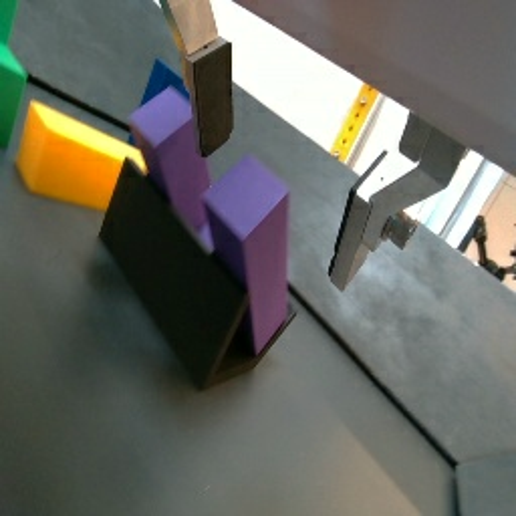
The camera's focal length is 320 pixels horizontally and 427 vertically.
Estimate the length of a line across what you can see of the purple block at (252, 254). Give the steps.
Physical span ≈ 3.8 cm
Edges: (218, 254), (287, 254)
Apparent span = 287 - 218 = 69 px
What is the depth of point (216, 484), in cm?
13.5
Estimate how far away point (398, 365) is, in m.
0.347
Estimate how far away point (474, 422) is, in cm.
31.8
